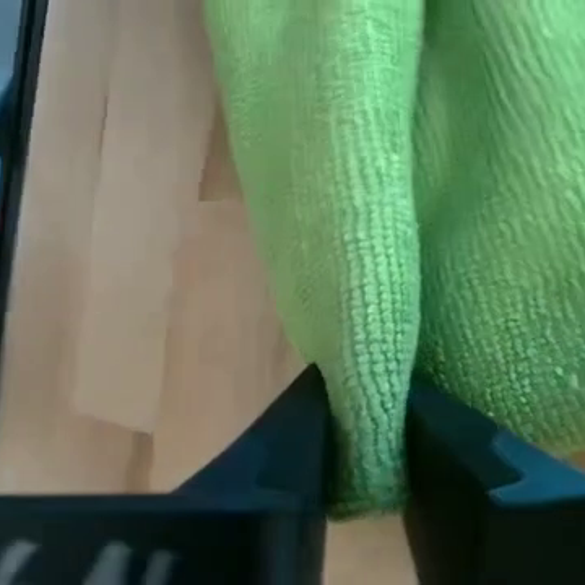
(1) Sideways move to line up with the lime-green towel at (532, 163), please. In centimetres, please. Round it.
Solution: That's 3 centimetres to the right.
